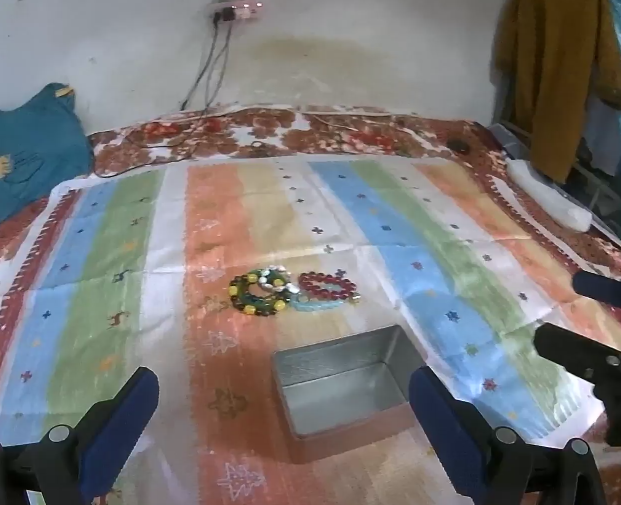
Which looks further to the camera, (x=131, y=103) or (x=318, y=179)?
(x=131, y=103)

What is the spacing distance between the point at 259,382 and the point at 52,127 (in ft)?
3.45

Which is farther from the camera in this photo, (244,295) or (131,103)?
(131,103)

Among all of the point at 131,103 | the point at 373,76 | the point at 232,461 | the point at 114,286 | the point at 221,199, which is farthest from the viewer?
the point at 373,76

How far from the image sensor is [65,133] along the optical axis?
27.94 inches

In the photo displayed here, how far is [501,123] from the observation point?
117.2 cm

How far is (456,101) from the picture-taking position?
44.91 inches

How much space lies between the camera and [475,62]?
3.392 ft

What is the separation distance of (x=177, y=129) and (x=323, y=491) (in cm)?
104.2

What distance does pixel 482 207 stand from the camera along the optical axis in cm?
74.8

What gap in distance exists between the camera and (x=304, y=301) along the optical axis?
415 mm

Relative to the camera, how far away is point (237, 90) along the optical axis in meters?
0.96

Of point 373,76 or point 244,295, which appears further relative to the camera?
point 373,76

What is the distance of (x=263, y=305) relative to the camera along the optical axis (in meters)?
0.40

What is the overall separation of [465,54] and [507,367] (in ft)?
4.22

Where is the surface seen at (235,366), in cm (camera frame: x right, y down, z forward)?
(-8.2, 12.5, 31.6)

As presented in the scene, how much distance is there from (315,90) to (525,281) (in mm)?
921

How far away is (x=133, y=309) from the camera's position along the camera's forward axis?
362 mm

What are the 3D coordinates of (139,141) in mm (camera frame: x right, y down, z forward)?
(-536, -374, 835)

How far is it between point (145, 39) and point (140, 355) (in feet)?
3.35

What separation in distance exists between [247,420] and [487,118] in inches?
60.77

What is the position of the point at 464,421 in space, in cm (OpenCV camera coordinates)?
(4.5, 4.6, 7.0)

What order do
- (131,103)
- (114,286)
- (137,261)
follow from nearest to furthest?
(114,286) → (137,261) → (131,103)
